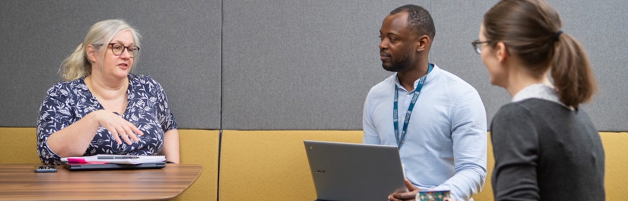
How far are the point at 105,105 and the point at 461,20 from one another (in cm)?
179

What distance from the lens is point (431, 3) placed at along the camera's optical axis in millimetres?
2633

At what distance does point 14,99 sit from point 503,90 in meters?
2.49

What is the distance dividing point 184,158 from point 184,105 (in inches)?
11.1

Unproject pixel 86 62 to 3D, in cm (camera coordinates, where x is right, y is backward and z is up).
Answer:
(-106, -234, 18)

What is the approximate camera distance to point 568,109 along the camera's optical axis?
3.42 ft

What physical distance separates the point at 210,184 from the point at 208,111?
1.24 ft

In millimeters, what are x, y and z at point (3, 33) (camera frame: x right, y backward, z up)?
(-1573, -2537, 339)

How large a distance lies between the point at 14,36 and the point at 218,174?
126 cm

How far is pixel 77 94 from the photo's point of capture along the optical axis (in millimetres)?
2147

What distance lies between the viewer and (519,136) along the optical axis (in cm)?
101

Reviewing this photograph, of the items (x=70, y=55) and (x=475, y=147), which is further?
(x=70, y=55)

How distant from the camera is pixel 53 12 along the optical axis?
8.36 ft

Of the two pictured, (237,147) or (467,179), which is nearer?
(467,179)

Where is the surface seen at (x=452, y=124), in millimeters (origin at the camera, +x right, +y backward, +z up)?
(516, -1887, -90)

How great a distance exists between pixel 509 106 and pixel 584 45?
1.93 meters

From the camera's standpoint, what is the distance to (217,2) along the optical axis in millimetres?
2589

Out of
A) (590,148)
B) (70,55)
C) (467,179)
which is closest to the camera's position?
(590,148)

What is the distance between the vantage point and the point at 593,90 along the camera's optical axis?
1038 mm

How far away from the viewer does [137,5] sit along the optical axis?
101 inches

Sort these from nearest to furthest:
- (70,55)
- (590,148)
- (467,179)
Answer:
(590,148) → (467,179) → (70,55)

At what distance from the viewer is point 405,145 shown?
196cm

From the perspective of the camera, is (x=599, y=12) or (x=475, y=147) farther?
(x=599, y=12)
